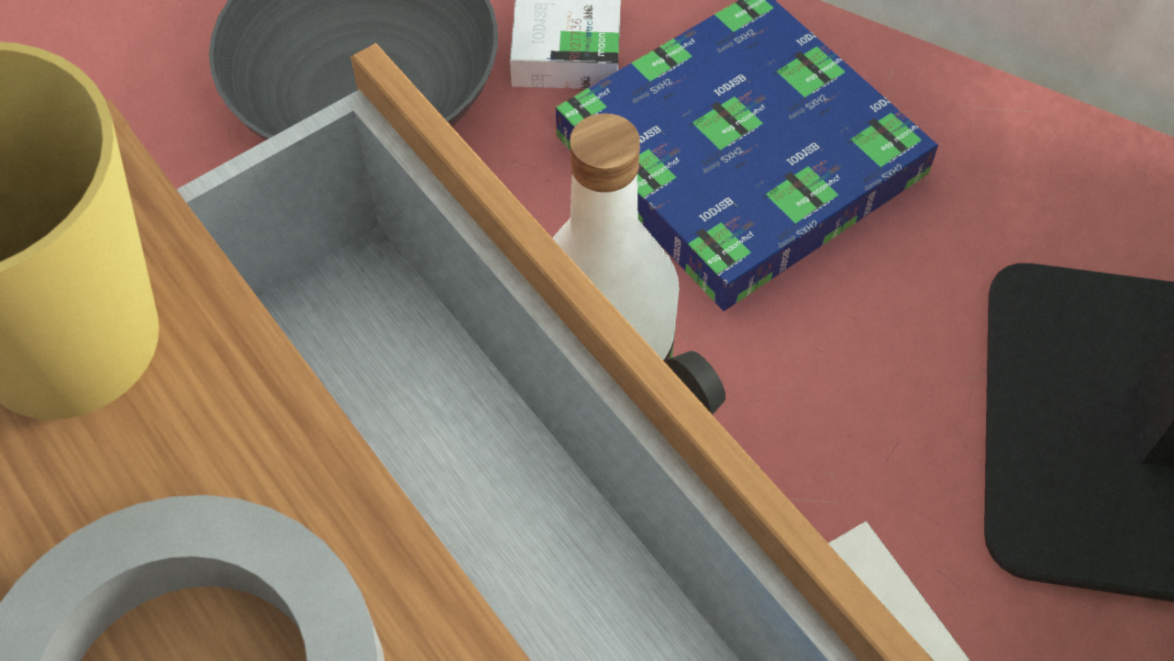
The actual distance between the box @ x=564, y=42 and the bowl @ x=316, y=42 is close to 182 mm.
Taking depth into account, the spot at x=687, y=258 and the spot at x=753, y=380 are 92 mm apart.
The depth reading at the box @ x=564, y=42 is 999 mm.
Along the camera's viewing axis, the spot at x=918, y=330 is 909 mm out.
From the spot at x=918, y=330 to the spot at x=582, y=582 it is 427 mm.
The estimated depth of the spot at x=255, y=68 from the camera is 995 mm.
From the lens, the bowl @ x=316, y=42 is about 1026 mm away.
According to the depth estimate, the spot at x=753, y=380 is 891 mm from the camera.
